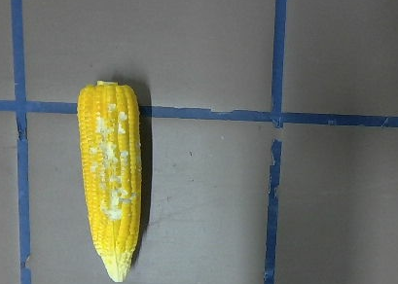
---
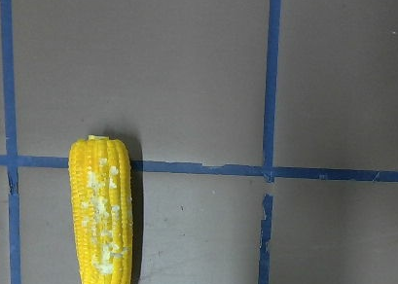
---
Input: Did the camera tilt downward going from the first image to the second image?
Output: no
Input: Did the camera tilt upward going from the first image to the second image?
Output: yes
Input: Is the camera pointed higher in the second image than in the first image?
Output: yes
